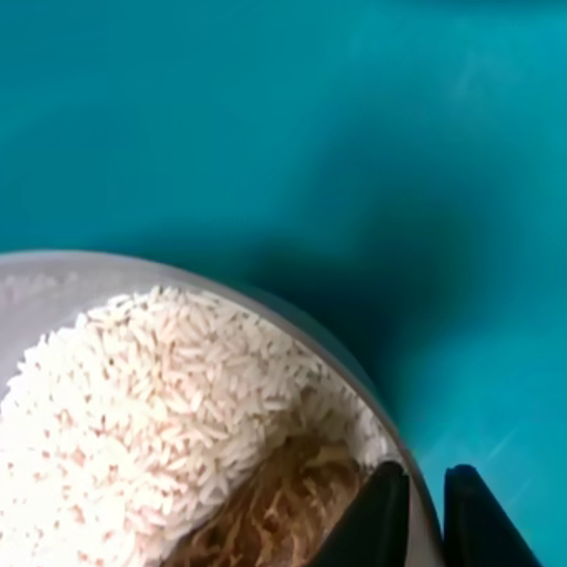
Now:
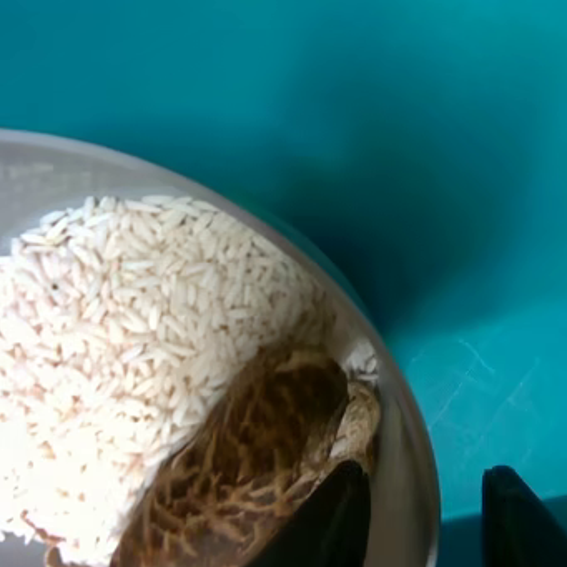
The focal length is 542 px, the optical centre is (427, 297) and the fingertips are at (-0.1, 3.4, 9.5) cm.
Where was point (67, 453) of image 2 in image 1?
[95, 518]
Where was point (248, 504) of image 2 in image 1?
out of view
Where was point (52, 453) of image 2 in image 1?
[81, 516]
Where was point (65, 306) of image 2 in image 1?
[117, 381]
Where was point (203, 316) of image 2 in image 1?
[241, 404]
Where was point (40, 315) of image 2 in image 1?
[92, 385]
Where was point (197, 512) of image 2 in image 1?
out of view
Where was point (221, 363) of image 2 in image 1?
[252, 448]
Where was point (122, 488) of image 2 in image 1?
[140, 558]
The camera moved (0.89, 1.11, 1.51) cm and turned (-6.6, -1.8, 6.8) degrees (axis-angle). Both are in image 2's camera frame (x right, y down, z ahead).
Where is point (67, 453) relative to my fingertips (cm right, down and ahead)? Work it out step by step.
Match in image 1: (95, 518)
Lens distortion: small
With the camera's turn undone = (95, 518) rotated by (6.6, 1.8, -6.8) degrees = (154, 479)
Disparity in x = 154 − 67 = 87 px
Pixels from centre = 154 − 427 = -273 px
Depth = (focal length × move right − pixels from centre × move ahead) ÷ disparity = (542 × 0.89 − (-273) × 1.51) ÷ 87 = (482.38 − (-412.23)) ÷ 87 = 894.61 ÷ 87 = 10.3 cm
Right of the camera = (x − centre x) × depth ÷ focal length = (67 − 427) × 10.3 ÷ 542 = -6.8 cm
Down from the camera = (y − centre y) × depth ÷ focal length = (453 − 297) × 10.3 ÷ 542 = 3.0 cm
From the fingertips = (right, down, depth) − fingertips = (-6.8, 3.0, 10.3) − (-0.1, 3.4, 9.5) = (-6.7, -0.4, 0.8) cm
Between the fingers? no
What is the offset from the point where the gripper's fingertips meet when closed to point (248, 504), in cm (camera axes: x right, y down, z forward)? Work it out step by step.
Match in image 1: out of view, so can't triangulate
Depth ≈ 9.0 cm
Right of the camera = (x − centre x) × depth ÷ focal length = (248 − 427) × 9.0 ÷ 542 = -3.0 cm
Down from the camera = (y − centre y) × depth ÷ focal length = (504 − 297) × 9.0 ÷ 542 = 3.4 cm
From the fingertips = (right, down, depth) − fingertips = (-3.0, 3.4, 9.0) − (-0.1, 3.4, 9.5) = (-2.9, 0.0, -0.5) cm
Between the fingers? maybe
